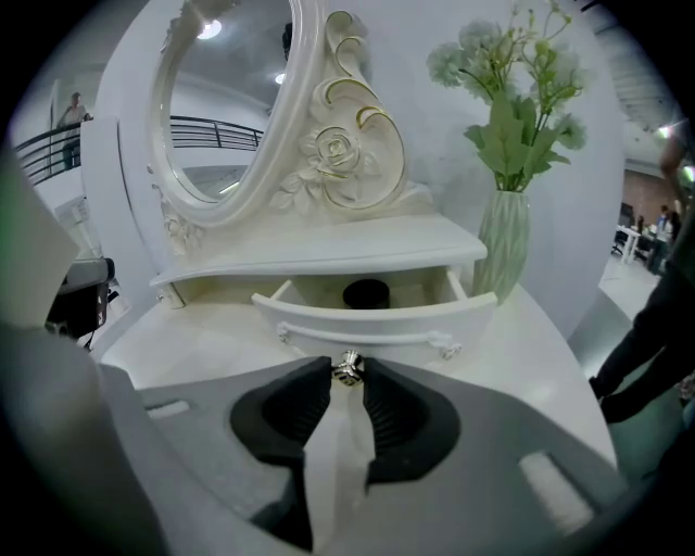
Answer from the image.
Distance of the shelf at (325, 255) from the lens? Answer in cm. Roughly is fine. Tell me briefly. The camera is 13 cm from the shelf at (325, 255).
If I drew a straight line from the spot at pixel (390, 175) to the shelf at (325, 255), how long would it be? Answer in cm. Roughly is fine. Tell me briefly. About 15 cm apart.
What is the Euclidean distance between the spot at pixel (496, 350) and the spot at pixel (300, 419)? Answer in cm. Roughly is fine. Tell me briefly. Just about 17 cm.
